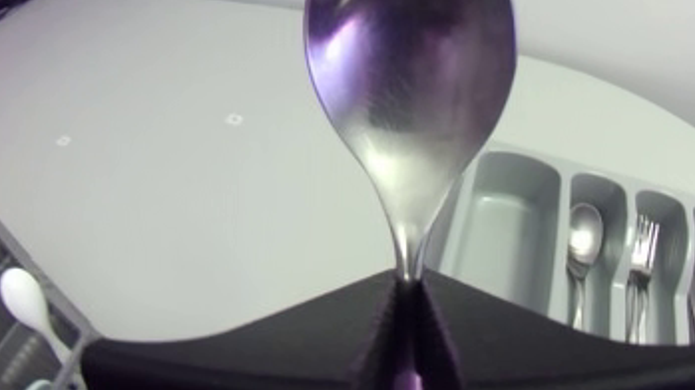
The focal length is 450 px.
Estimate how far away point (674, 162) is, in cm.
49.7
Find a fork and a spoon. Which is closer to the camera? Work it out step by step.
Fork: at (646, 229), depth: about 39.5 cm
Spoon: at (407, 4), depth: about 7.8 cm
Depths: 7.8 < 39.5
Closer to the camera: spoon
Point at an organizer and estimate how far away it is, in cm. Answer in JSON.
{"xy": [500, 231], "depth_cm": 40.7}
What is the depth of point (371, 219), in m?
0.41
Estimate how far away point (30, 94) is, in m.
0.49
